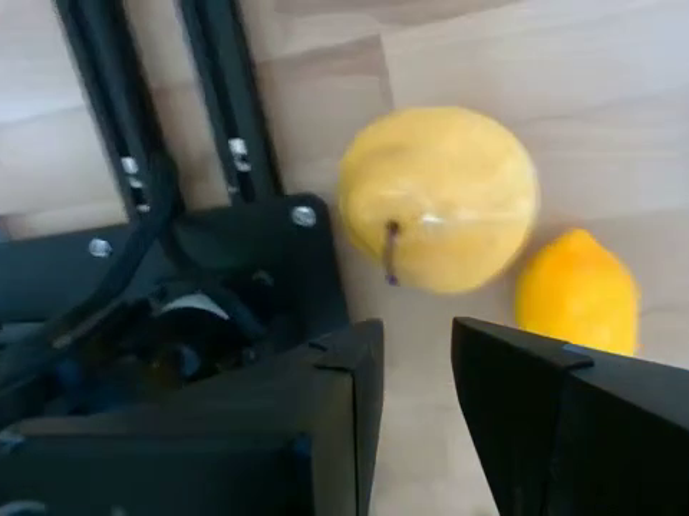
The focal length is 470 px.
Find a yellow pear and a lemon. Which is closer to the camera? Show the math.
Yellow pear: at (441, 199), depth ≈ 15.0 cm
Lemon: at (577, 293), depth ≈ 17.7 cm
Comparison: 15.0 < 17.7
Answer: yellow pear
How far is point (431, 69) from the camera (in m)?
0.198
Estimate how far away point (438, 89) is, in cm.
20.0
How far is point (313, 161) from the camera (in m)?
0.219
